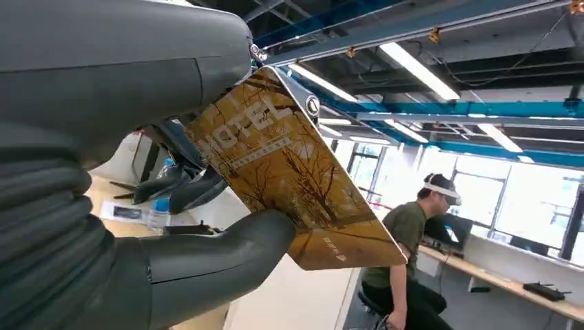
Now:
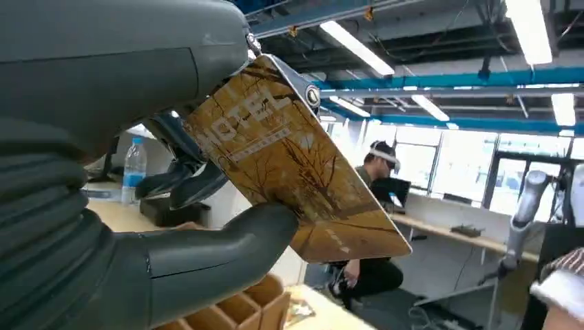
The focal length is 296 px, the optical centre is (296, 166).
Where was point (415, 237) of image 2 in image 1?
[475, 288]
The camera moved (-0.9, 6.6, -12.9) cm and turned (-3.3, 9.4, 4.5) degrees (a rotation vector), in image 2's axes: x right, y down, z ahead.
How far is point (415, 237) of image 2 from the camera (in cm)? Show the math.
Match in image 1: (475, 288)
Lens distortion: small
Corrected for the turn = (475, 288) rotated by (3.3, -9.4, -4.5) degrees = (419, 249)
Shift in y = 249 - 237 = 12 px
Pixels from centre = 249 - 166 = 83 px
Depth = (focal length · move down - pixels from centre · move ahead) / shift = (296 · 6.6 - 83 · (-12.9)) / 12 = (1953.6 - (-1070.7)) / 12 = 3024.3 / 12 = 252.0 cm
